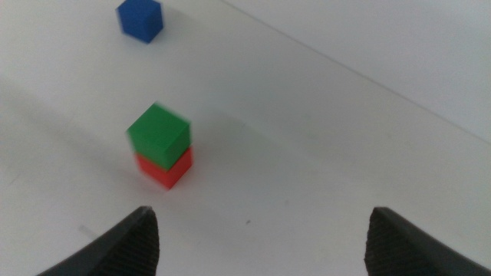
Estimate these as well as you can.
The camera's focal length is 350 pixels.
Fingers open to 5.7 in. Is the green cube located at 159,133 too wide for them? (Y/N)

N

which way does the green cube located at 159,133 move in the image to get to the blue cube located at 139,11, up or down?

up

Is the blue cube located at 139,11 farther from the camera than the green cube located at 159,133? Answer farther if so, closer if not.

farther

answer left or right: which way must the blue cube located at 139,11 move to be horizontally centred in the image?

right

